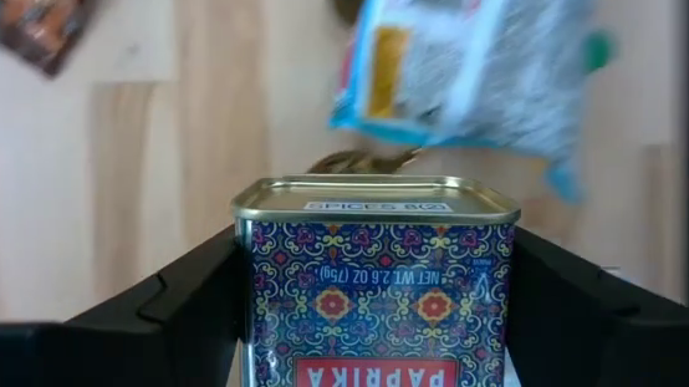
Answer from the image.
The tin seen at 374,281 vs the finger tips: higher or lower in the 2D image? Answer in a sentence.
In the 2D image, the tin seen at 374,281 appears lower than the finger tips.
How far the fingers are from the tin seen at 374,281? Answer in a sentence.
The tin seen at 374,281 sits 2.7 centimetres from the gripper's fingertips.
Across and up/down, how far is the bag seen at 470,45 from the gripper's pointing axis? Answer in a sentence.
In the end effector's frame, pointing the fingers straight at the bag seen at 470,45 calls for a shift of 4.7 centimetres right and 4.6 centimetres up.
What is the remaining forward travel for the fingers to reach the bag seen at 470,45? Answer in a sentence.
Along where the gripper points, the separation between its tips and the bag seen at 470,45 is 7.0 centimetres.
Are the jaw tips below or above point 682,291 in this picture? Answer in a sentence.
In the picture, the jaw tips are above point 682,291.
